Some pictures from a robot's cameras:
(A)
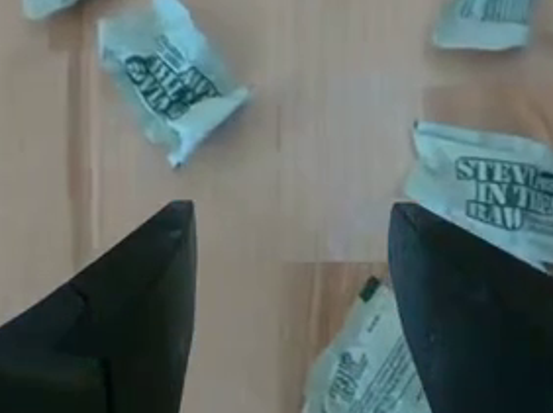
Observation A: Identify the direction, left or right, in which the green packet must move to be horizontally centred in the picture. right
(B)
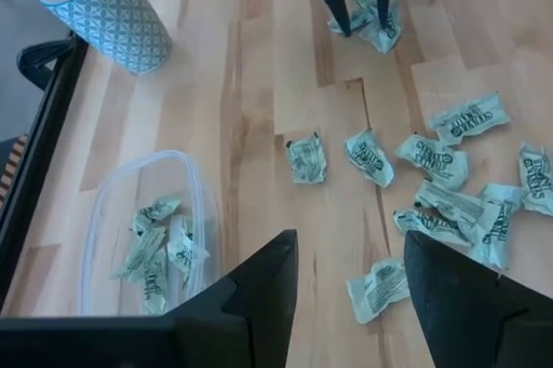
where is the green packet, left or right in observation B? right
